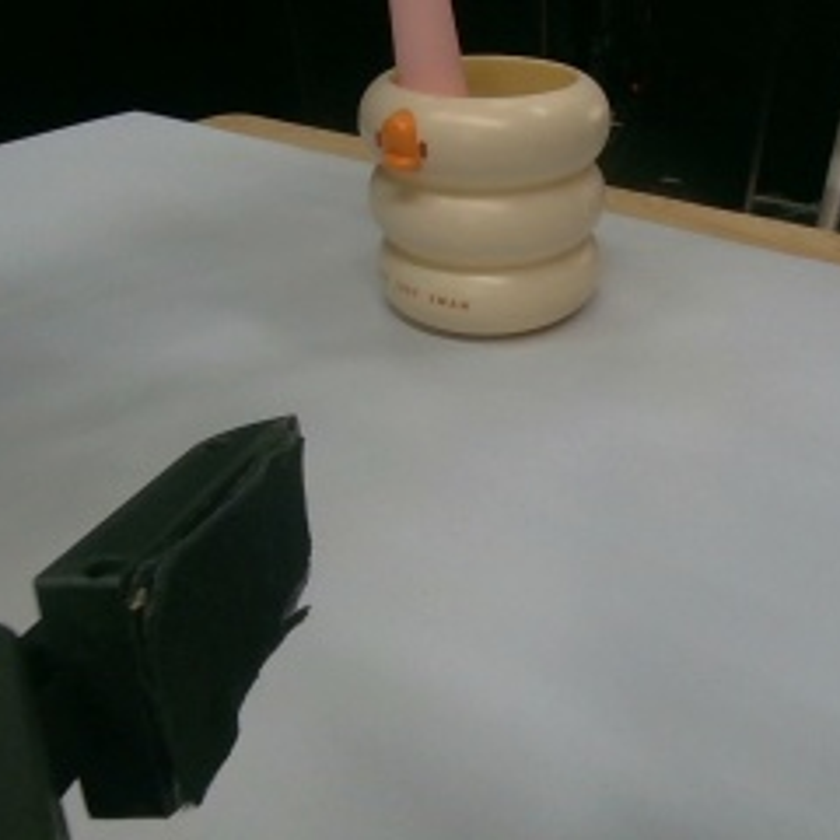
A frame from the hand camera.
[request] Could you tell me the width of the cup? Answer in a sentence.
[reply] The physical width of the cup comes out to 0.096 metres.
